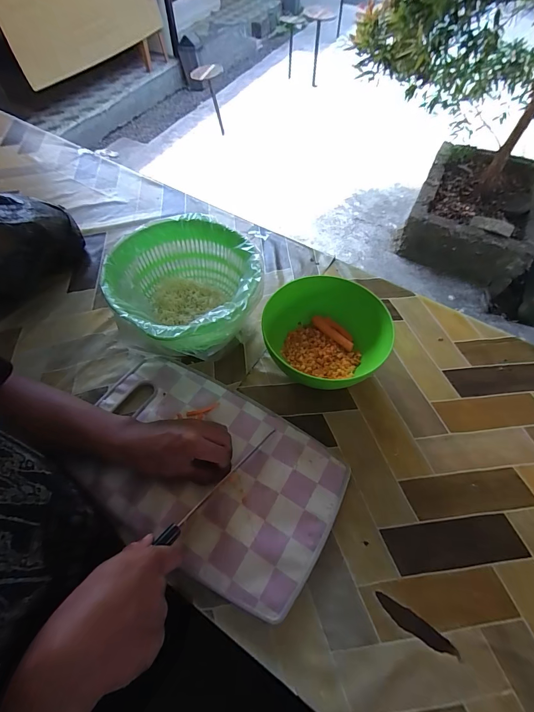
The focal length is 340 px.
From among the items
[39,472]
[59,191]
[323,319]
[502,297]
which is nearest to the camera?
[39,472]

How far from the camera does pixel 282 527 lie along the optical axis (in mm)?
409

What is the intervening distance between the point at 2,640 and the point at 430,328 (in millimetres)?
640

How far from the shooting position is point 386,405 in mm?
508

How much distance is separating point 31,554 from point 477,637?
1.493 feet

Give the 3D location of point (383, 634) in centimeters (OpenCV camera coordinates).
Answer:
(12.8, 30.5, 36.9)

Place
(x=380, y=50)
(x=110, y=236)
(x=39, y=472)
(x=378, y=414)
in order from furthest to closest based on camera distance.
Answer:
(x=380, y=50), (x=110, y=236), (x=378, y=414), (x=39, y=472)

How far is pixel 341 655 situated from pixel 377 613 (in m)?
0.057

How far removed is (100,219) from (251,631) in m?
0.756

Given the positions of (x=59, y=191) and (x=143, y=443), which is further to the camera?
(x=59, y=191)

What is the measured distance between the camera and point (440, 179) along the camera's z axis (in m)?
2.074

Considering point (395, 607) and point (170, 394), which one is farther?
point (170, 394)

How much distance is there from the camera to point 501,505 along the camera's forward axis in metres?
0.440

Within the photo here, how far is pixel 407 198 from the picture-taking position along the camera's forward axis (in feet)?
7.863

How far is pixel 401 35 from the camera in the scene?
50.10 inches

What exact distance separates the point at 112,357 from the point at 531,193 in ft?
8.208

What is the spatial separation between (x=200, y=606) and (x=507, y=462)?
0.441 metres

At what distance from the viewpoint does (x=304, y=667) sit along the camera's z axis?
1.147 ft

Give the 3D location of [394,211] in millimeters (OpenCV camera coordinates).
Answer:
(893, -1011, 2362)

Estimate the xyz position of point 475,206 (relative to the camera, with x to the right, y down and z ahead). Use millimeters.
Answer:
(1214, -869, 1961)

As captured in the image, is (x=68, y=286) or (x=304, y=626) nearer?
(x=304, y=626)

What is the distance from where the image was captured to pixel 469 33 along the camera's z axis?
1.522m

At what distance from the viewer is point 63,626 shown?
0.251 meters
